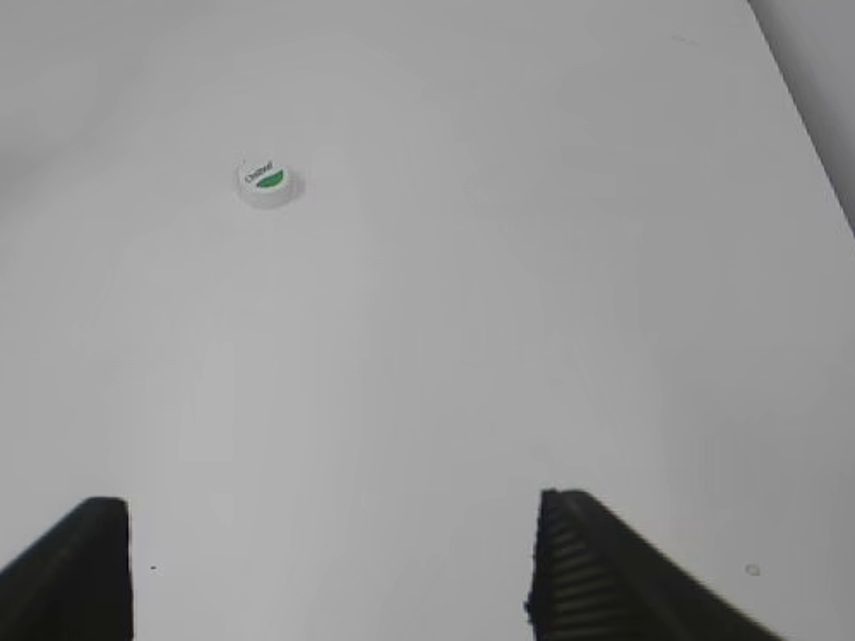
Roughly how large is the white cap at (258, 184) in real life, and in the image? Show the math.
Physical size ≈ 3.3 cm
Endpoints: (238, 190), (291, 175)
Size in pixels = √((291 - 238)² + (190 - 175)²) = 55 px
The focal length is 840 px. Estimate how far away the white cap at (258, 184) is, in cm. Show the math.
Depth = focal length · physical size / size in pixels = 840 · 3.3 / 55 = 50.4 cm
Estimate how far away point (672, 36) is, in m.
0.63
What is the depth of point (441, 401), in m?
0.42
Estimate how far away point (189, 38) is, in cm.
59.1
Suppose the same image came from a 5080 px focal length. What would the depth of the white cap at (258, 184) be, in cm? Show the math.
Depth = focal length · physical size / size in pixels = 5080 · 3.3 / 55 = 304.8 cm
